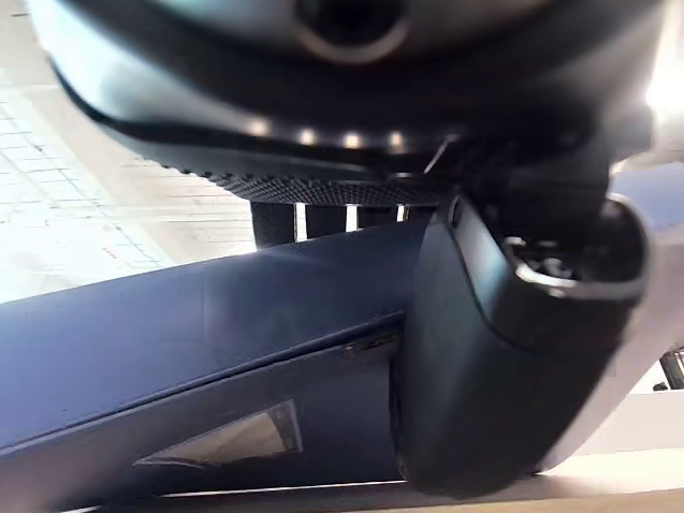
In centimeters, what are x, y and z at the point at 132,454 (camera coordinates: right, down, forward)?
(-5.1, 4.8, 7.8)

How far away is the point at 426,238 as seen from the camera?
64 mm

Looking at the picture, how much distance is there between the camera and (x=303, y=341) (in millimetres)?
72

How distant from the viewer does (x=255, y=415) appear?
0.080m

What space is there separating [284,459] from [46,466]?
0.187 ft

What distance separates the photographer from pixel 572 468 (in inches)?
4.46

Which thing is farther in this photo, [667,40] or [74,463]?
[74,463]

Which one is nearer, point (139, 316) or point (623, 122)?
point (623, 122)

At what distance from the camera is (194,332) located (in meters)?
0.076

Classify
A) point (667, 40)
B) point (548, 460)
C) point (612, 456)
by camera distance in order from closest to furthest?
point (667, 40)
point (548, 460)
point (612, 456)

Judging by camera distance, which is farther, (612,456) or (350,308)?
(612,456)

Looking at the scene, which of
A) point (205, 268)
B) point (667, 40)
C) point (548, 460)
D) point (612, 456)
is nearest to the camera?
point (667, 40)

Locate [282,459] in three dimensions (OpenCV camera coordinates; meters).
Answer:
(-0.018, 0.062, 0.095)

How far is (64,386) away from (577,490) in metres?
0.157

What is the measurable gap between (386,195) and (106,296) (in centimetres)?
7.6

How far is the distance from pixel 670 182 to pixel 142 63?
5.95 inches

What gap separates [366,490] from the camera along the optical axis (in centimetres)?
10.6

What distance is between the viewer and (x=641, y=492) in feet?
0.340

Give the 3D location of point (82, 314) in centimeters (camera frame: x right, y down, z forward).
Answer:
(-6.4, 1.5, 8.1)

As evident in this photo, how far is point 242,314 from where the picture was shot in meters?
0.077

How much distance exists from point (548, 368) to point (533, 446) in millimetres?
23

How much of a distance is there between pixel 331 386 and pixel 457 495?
43 millimetres

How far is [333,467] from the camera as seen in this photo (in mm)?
102
